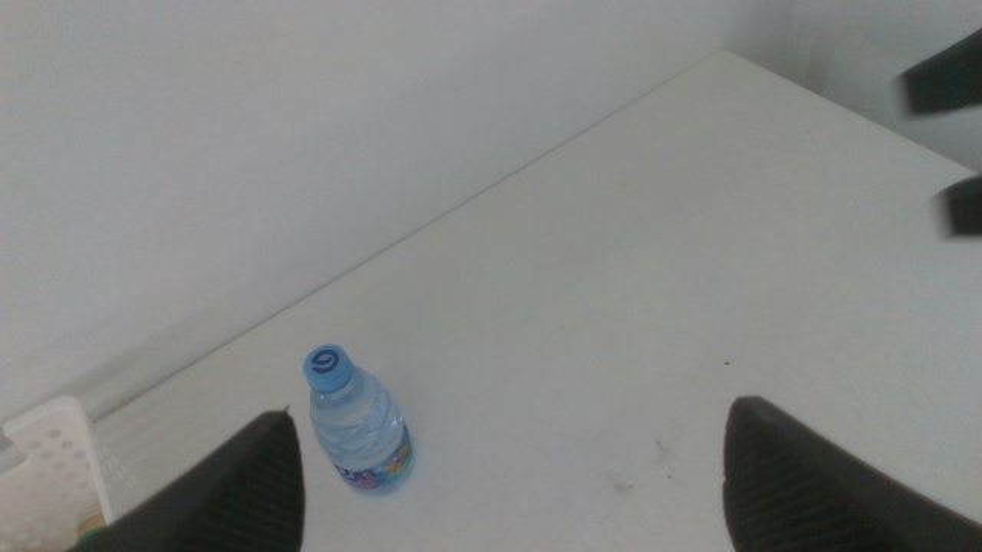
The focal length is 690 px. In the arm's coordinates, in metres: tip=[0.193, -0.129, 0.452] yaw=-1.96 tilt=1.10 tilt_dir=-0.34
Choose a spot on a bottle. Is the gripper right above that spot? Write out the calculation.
Bottle: at (356, 442)
Going straight down, the gripper lands: below the image
Offset right in the image: about -0.151 m
Offset up in the image: about 0.199 m
Image right, in the arm's axes = (cos(yaw), sin(yaw)) = (cos(-1.96), sin(-1.96)) = (-0.379, -0.925)
Image up, in the arm's axes = (-sin(yaw), cos(yaw)) = (0.925, -0.379)
Move = offset right * image right + offset up * image up = -0.151 * (-0.379, -0.925) + 0.199 * (0.925, -0.379) = (0.241, 0.064) m
Goal = tip + move = (0.193, -0.129) + (0.241, 0.064) = (0.434, -0.065) m
Distance to move = sqrt(0.241^2 + 0.064^2) = 0.249 m
Lined up (within 0.02 m)? 0.249 >= 0.02, so no
